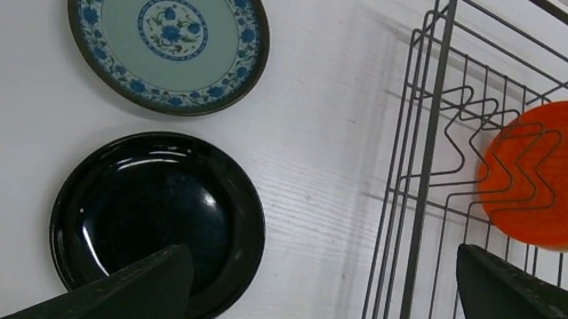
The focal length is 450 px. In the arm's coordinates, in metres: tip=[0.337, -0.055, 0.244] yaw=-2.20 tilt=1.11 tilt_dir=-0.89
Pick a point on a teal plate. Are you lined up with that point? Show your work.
Teal plate: at (168, 21)
Where the gripper would land if lowered vertically: (199, 267)
Offset right in the picture ≈ -0.034 m
Offset up in the picture ≈ 0.197 m
Picture right, in the arm's axes = (cos(yaw), sin(yaw)) = (cos(-2.20), sin(-2.20)) = (-0.589, -0.808)
Picture up, in the arm's axes = (-sin(yaw), cos(yaw)) = (0.808, -0.589)
Move = offset right × picture right + offset up × picture up = -0.034 × (-0.589, -0.808) + 0.197 × (0.808, -0.589) = (0.179, -0.089) m
New position = tip + move = (0.337, -0.055) + (0.179, -0.089) = (0.516, -0.144) m
Distance to move = √(0.179² + (-0.089)²) = 0.200 m
Lined up (within 0.02 m)? 0.200 ≥ 0.02, so no
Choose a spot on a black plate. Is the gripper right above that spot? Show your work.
Black plate: at (150, 192)
Where the gripper would land if lowered vertically: (199, 267)
Offset right in the picture ≈ -0.040 m
Offset up in the picture ≈ 0.056 m
Picture right, in the arm's axes = (cos(yaw), sin(yaw)) = (cos(-2.20), sin(-2.20)) = (-0.589, -0.808)
Picture up, in the arm's axes = (-sin(yaw), cos(yaw)) = (0.808, -0.589)
Move = offset right × picture right + offset up × picture up = -0.040 × (-0.589, -0.808) + 0.056 × (0.808, -0.589) = (0.069, -0.001) m
New position = tip + move = (0.337, -0.055) + (0.069, -0.001) = (0.406, -0.056) m
Distance to move = √(0.069² + (-0.001)²) = 0.069 m
Lined up (within 0.02 m)? 0.069 ≥ 0.02, so no
